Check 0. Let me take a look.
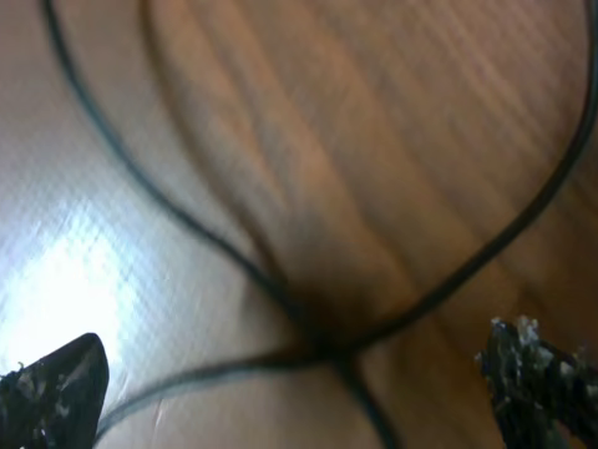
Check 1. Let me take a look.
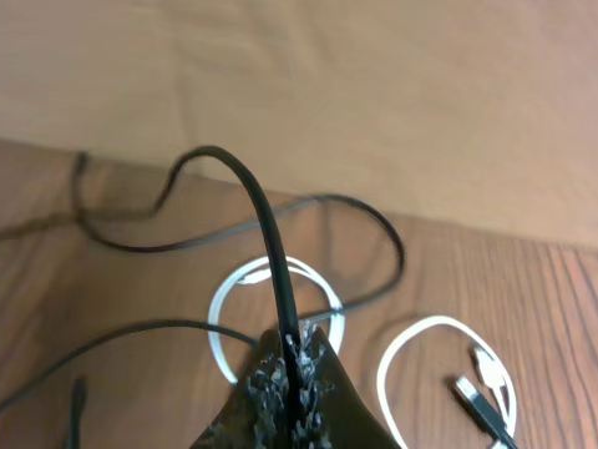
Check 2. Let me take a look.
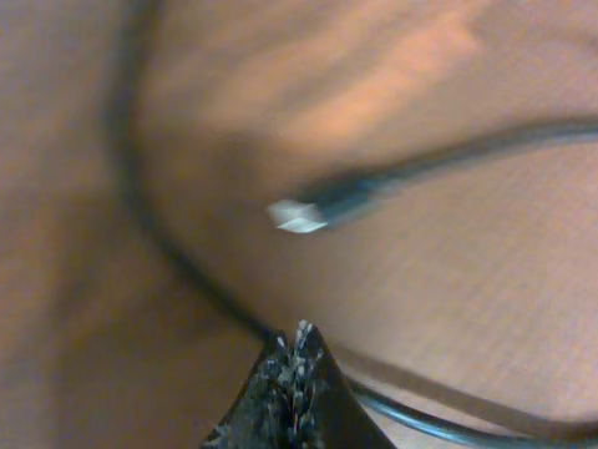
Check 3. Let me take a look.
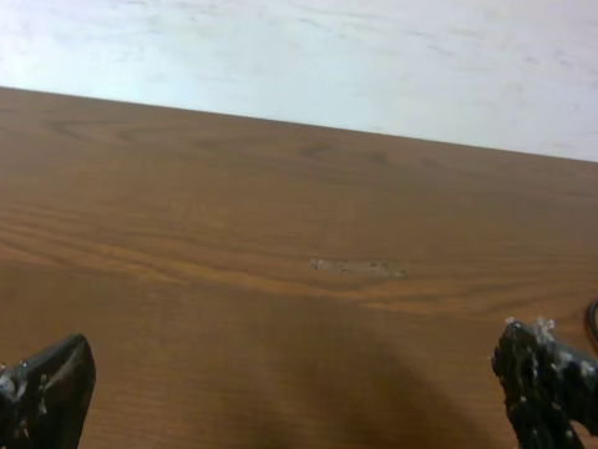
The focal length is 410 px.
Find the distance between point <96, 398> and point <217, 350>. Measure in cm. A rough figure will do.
8 centimeters
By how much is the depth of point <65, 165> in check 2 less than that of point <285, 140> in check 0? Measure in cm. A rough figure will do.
3 centimeters
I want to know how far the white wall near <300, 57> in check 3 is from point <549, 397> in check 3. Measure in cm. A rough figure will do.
54 centimeters
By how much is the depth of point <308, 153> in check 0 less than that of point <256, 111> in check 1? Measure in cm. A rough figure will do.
16 centimeters
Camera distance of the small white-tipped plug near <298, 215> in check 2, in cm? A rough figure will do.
12 centimeters
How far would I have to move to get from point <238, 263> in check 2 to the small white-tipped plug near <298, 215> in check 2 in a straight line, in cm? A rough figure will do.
2 centimeters
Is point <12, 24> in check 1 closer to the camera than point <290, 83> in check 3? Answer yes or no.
Yes
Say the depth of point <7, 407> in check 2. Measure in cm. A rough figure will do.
10 centimeters
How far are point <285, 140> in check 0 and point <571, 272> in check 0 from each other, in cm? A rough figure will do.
11 centimeters
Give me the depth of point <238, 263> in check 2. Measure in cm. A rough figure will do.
12 centimeters
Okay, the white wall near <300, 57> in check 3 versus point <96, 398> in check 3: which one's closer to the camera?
Point <96, 398> in check 3
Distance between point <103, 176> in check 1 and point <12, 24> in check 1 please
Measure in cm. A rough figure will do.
14 centimeters
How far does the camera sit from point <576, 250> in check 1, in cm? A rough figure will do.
36 centimeters
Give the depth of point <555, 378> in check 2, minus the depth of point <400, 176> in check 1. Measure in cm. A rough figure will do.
-20 centimeters
